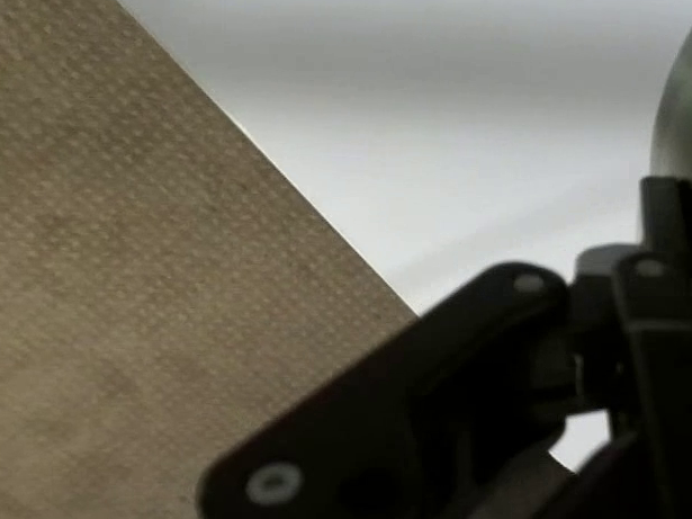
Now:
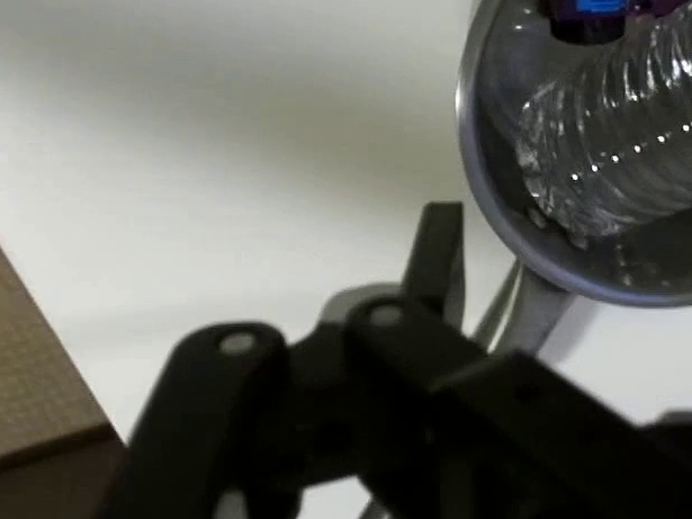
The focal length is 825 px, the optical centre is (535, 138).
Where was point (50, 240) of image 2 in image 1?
[359, 204]
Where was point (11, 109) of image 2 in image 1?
[309, 116]
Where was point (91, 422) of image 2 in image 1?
hidden
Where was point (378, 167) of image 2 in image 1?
[568, 76]
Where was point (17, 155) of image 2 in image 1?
[322, 148]
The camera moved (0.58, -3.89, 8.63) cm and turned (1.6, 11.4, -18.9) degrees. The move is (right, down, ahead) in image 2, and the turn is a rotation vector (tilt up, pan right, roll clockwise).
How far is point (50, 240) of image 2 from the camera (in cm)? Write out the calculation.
Match in image 1: (359, 204)
Lens distortion: small
Without the rotation = (359, 204) rotated by (-1.6, -11.4, 18.9) degrees = (163, 139)
Disparity in x = 163 − 50 = 113 px
Pixels from centre = 163 − 535 = -372 px
Depth = (focal length × move right − pixels from centre × move ahead) / disparity = (825 × 0.58 − (-372) × 8.63) / 113 = (478.5 − (-3210.36)) / 113 = 3688.86 / 113 = 32.6 cm
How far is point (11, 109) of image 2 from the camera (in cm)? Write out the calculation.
Match in image 1: (309, 116)
Lens distortion: small
Without the rotation = (309, 116) rotated by (-1.6, -11.4, 18.9) degrees = (141, 32)
Disparity in x = 141 − 11 = 130 px
Pixels from centre = 141 − 535 = -394 px
Depth = (focal length × move right − pixels from centre × move ahead) / disparity = (825 × 0.58 − (-394) × 8.63) / 130 = (478.5 − (-3400.22)) / 130 = 3878.72 / 130 = 29.8 cm
